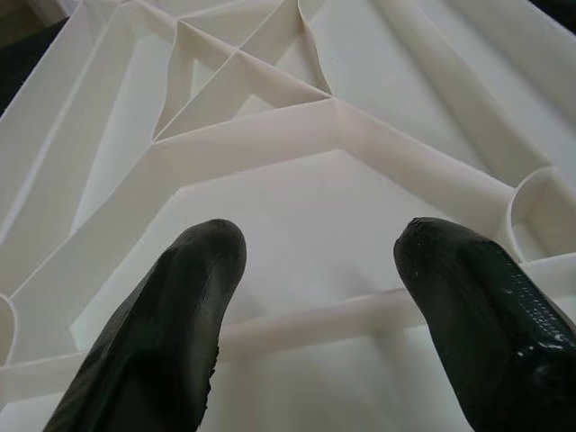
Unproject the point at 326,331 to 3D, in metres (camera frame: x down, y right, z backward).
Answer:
(0.037, 0.011, -0.115)

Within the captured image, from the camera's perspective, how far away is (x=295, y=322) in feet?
0.372

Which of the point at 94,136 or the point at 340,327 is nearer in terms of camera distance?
the point at 340,327

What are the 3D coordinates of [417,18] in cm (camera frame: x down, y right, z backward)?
(-10.7, 6.9, -19.8)

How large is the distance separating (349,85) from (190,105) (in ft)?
0.281

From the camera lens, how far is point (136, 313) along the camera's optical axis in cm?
6.2

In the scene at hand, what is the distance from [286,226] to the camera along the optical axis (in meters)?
0.156

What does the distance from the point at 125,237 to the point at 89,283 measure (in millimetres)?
24

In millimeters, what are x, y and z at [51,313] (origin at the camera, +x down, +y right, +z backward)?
(36, -88, -134)

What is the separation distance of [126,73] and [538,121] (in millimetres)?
257

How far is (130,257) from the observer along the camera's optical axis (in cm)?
16.0

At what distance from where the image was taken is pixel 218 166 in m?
0.178

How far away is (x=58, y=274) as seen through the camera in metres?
0.138

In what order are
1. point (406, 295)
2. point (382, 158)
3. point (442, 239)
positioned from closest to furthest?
point (442, 239) < point (406, 295) < point (382, 158)

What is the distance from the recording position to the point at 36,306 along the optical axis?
0.130 m

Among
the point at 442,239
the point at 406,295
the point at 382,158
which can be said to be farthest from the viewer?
the point at 382,158

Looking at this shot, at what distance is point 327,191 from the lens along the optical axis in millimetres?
163

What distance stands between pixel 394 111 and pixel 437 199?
0.194 feet

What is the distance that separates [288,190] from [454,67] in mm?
99

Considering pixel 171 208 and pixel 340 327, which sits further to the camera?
pixel 171 208

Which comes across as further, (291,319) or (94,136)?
(94,136)

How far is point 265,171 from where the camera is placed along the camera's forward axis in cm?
17.8

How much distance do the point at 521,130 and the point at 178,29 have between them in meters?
0.216
